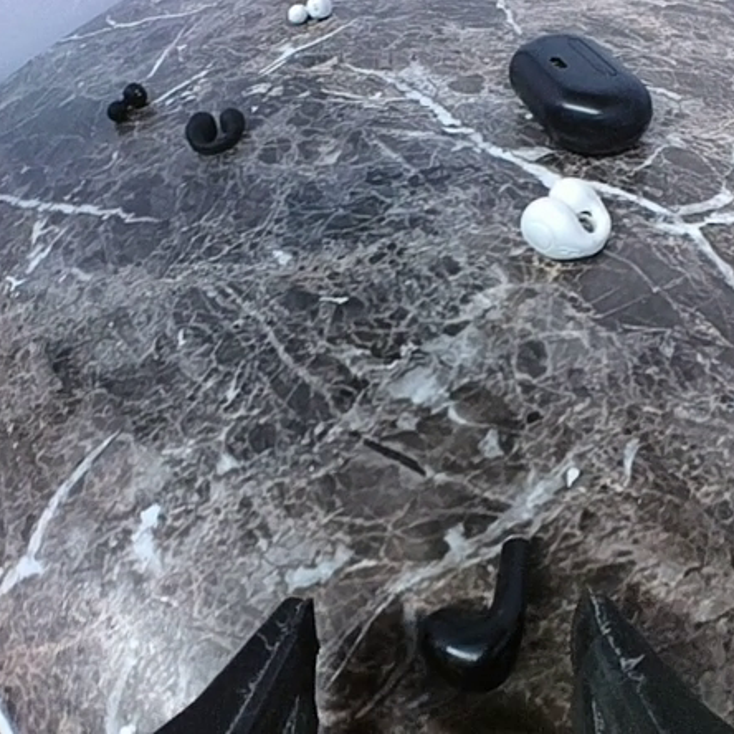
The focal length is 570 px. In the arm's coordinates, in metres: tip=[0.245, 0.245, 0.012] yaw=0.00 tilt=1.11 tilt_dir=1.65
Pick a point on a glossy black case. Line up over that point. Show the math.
Glossy black case: at (592, 104)
Going straight down, the gripper lands at: (444, 625)
Offset right in the picture ≈ 0.049 m
Offset up in the picture ≈ 0.143 m
Picture right, in the arm's axes = (cos(yaw), sin(yaw)) = (cos(0.00), sin(0.00)) = (1.000, 0.000)
Picture up, in the arm's axes = (-sin(yaw), cos(yaw)) = (0.000, 1.000)
Move = offset right × picture right + offset up × picture up = 0.049 × (1.000, 0.000) + 0.143 × (0.000, 1.000) = (0.049, 0.143) m
Goal = tip + move = (0.245, 0.245) + (0.049, 0.143) = (0.294, 0.388) m
Length of the move = √(0.049² + 0.143²) = 0.151 m
Lined up before moving (within 0.02 m)? 0.151 ≥ 0.02, so no
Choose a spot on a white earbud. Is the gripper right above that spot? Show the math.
White earbud: at (551, 228)
Going straight down, the gripper lands at: (444, 625)
Offset right in the picture ≈ 0.029 m
Offset up in the picture ≈ 0.095 m
Picture right, in the arm's axes = (cos(yaw), sin(yaw)) = (cos(0.00), sin(0.00)) = (1.000, 0.000)
Picture up, in the arm's axes = (-sin(yaw), cos(yaw)) = (0.000, 1.000)
Move = offset right × picture right + offset up × picture up = 0.029 × (1.000, 0.000) + 0.095 × (0.000, 1.000) = (0.029, 0.095) m
Goal = tip + move = (0.245, 0.245) + (0.029, 0.095) = (0.274, 0.340) m
Length of the move = √(0.029² + 0.095²) = 0.099 m
Lined up (within 0.02 m)? 0.099 ≥ 0.02, so no
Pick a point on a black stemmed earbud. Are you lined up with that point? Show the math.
Black stemmed earbud: at (205, 139)
Going straight down, the gripper lands at: (444, 625)
Offset right in the picture ≈ -0.104 m
Offset up in the picture ≈ 0.185 m
Picture right, in the arm's axes = (cos(yaw), sin(yaw)) = (cos(0.00), sin(0.00)) = (1.000, 0.000)
Picture up, in the arm's axes = (-sin(yaw), cos(yaw)) = (0.000, 1.000)
Move = offset right × picture right + offset up × picture up = -0.104 × (1.000, 0.000) + 0.185 × (0.000, 1.000) = (-0.104, 0.185) m
Goal = tip + move = (0.245, 0.245) + (-0.104, 0.185) = (0.141, 0.430) m
Length of the move = √((-0.104)² + 0.185²) = 0.212 m
Lined up (within 0.02 m)? 0.212 ≥ 0.02, so no
